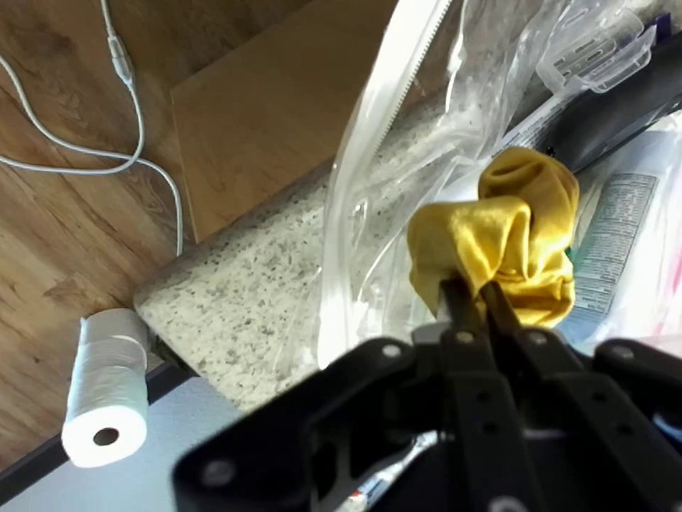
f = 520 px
Q1. What's the distance from my viewpoint to the point at (366, 376)?
A. 30.3 centimetres
B. 21.6 centimetres
C. 15.4 centimetres
D. 11.0 centimetres
A1. D. 11.0 centimetres

Q2. Say how much deeper the point at (254, 339) sits than the point at (626, 310).
A. 5.5 centimetres
B. 8.7 centimetres
A2. A. 5.5 centimetres

Q3. Where along the depth axis is the gold scrunchie at (518, 228), counting from the camera?
A. 25.6 centimetres
B. 15.1 centimetres
A3. B. 15.1 centimetres

Q4. How far does the camera sit from the point at (167, 279)?
A. 21.5 centimetres
B. 45.7 centimetres
C. 31.4 centimetres
D. 14.7 centimetres
A4. C. 31.4 centimetres

Q5. Has the point at (381, 153) got more than 40 centimetres of space between it and the camera?
A. No
B. Yes
A5. A. No

Q6. What distance is the point at (370, 381) from the camera at?
A. 10.9 centimetres
B. 6.3 centimetres
A6. A. 10.9 centimetres

Q7. How far does the gold scrunchie at (518, 228) sit from the point at (78, 107)?
A. 166.5 centimetres
B. 63.3 centimetres
C. 39.1 centimetres
D. 102.7 centimetres
A7. D. 102.7 centimetres

Q8. is the camera less than 60 centimetres away from the point at (78, 107)
A. Yes
B. No
A8. B. No

